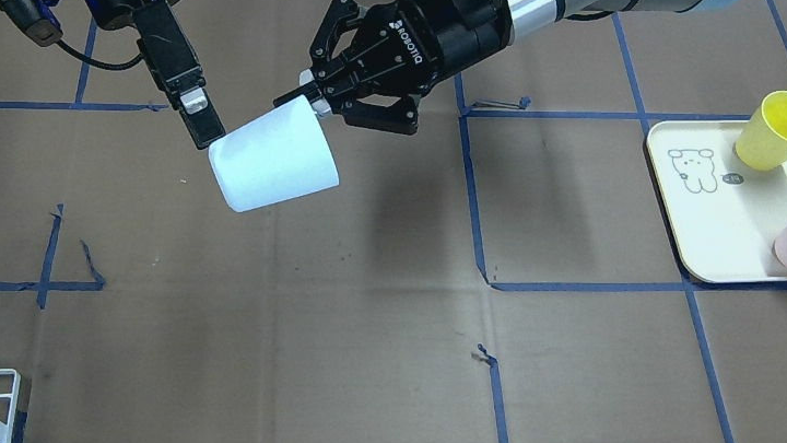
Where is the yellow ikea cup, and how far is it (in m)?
(784, 124), 0.944 m
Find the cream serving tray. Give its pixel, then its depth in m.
(728, 216), 0.923 m
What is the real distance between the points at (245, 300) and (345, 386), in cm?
14.4
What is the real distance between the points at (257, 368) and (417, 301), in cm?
19.1
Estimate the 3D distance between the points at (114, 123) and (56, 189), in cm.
10.9
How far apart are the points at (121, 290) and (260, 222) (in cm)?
17.2
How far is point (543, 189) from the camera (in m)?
0.93
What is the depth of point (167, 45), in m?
0.52
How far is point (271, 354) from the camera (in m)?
0.81
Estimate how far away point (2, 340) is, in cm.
80.9
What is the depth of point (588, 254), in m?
0.89
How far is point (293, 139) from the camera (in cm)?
56.2
